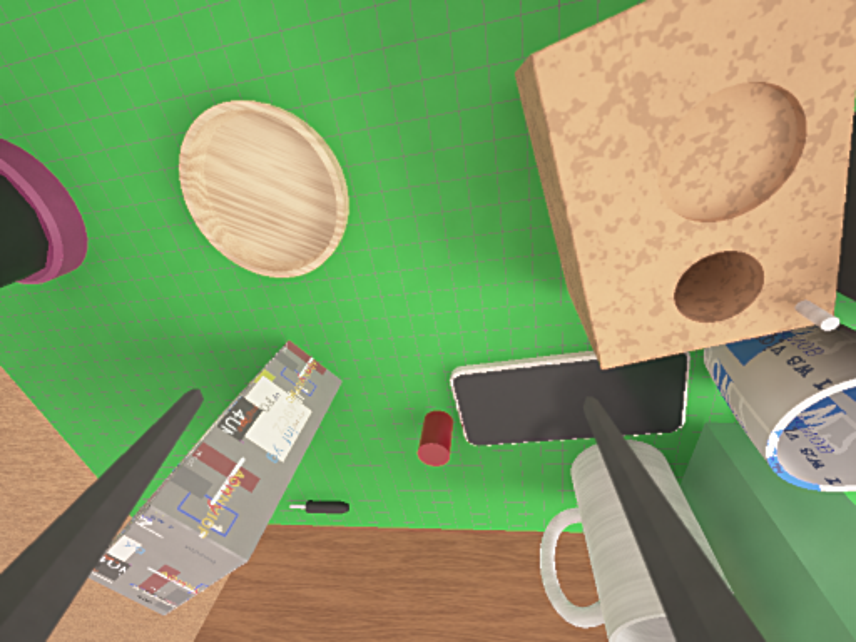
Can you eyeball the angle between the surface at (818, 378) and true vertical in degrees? 1
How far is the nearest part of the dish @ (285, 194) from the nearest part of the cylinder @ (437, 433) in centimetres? 13
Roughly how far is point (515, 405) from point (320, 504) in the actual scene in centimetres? 22
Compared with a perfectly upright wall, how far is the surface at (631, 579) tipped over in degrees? 0
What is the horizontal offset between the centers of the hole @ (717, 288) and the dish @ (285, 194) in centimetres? 20
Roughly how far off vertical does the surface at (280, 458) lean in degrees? 0
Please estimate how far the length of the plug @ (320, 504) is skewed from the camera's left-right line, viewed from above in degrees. 9
